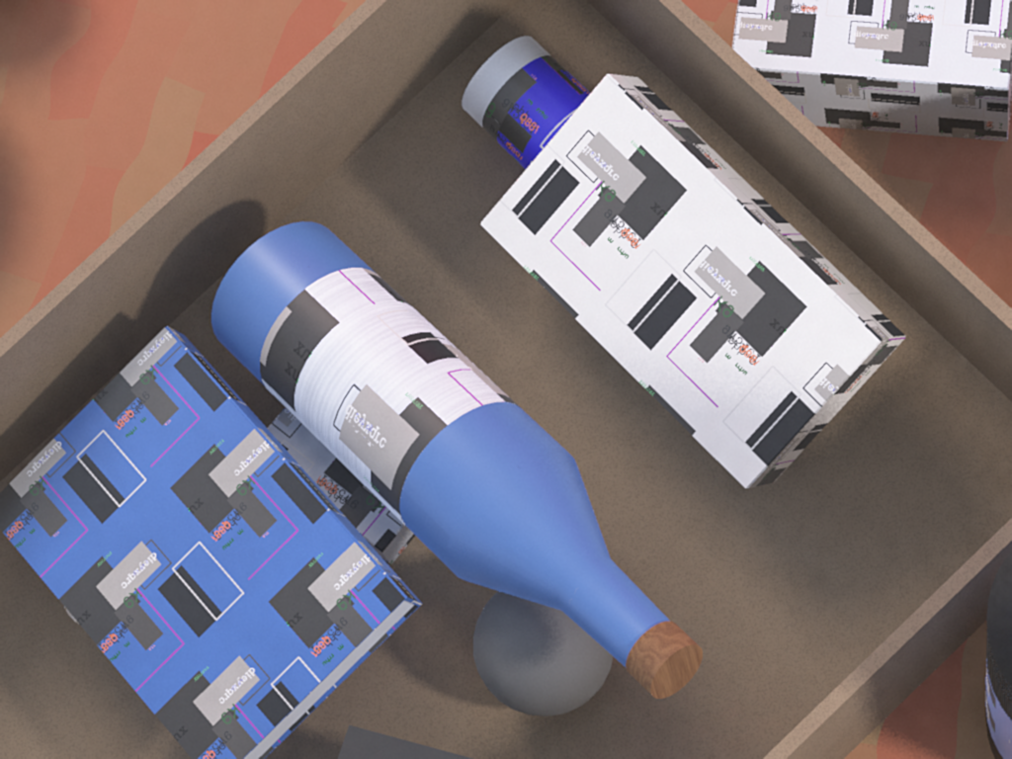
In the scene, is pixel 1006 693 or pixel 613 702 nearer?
pixel 1006 693

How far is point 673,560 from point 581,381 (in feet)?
0.334

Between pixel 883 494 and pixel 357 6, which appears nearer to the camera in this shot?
pixel 883 494

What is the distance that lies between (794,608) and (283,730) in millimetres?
252

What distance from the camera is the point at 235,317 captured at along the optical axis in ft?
5.351

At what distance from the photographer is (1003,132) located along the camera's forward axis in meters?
1.689

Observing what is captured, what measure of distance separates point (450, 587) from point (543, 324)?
0.458ft

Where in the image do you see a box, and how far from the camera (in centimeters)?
(692, 280), 161.1 centimeters

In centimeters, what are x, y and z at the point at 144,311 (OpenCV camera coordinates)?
(-17.8, -3.3, 169.5)

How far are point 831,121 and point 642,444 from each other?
188 millimetres

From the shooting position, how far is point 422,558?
5.508 feet

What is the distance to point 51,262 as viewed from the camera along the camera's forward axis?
1.751 metres

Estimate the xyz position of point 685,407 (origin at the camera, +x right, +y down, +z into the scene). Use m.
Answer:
(0.084, 0.013, 1.615)

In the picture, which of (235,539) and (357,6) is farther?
(357,6)

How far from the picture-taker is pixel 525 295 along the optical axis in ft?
5.607

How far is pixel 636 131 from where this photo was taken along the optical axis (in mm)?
1618

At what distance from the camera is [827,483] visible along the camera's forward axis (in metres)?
1.662

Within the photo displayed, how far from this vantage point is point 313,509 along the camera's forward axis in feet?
5.262

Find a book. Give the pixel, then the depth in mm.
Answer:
[202,555], 1617 mm
